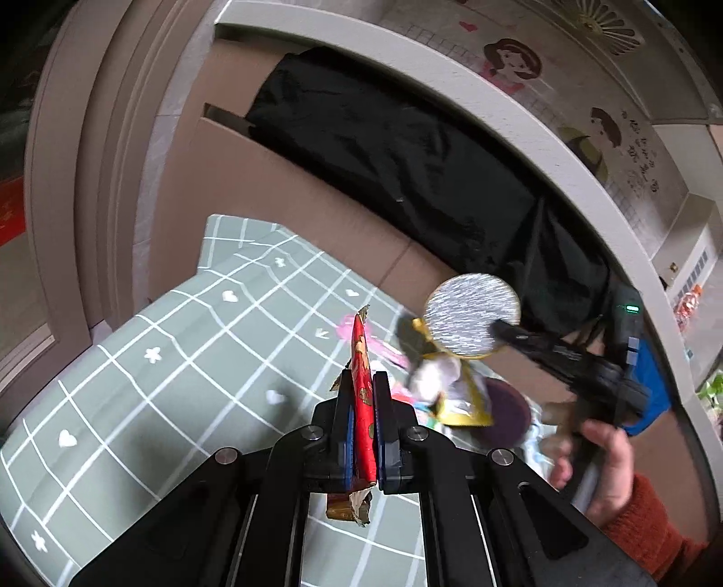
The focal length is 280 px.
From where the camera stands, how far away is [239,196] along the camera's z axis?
1.335 feet

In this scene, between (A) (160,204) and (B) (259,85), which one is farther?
(A) (160,204)

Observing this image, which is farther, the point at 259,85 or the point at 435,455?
the point at 259,85

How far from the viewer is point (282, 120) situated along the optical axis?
1.062 ft

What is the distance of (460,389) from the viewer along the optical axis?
0.279 metres

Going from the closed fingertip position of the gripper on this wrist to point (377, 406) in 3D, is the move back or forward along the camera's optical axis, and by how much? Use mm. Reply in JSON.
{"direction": "back", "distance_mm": 38}

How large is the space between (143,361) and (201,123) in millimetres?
438

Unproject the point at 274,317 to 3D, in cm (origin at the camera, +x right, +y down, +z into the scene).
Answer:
(-8.7, 1.3, 26.8)

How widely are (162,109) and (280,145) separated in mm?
261

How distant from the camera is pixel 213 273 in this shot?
0.847 ft

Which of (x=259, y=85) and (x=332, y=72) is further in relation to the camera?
(x=259, y=85)

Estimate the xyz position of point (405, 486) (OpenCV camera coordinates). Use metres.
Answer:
(0.012, 0.051, 0.066)

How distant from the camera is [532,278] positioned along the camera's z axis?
1.113ft

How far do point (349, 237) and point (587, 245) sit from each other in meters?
0.358

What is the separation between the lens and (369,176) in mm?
330

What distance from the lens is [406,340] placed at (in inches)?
14.27

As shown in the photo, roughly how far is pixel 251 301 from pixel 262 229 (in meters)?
0.185

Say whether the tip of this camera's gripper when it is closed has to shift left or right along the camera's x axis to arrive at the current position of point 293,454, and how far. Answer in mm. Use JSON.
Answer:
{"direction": "left", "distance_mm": 19}

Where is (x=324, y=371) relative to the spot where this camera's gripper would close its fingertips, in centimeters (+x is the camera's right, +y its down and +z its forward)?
(-3.5, 2.8, 12.6)

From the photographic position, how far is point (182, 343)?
0.187 meters

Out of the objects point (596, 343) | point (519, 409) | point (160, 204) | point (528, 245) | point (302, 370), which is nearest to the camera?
point (302, 370)

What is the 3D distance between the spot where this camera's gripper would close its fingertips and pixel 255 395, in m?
0.113

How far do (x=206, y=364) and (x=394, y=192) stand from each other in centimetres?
28.9

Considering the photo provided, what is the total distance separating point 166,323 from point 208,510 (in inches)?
7.59

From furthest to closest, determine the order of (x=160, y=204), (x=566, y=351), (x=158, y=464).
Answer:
(x=160, y=204)
(x=566, y=351)
(x=158, y=464)

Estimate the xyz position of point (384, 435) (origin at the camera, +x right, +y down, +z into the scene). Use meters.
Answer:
(0.007, 0.040, 0.078)

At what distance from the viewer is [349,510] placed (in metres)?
0.081
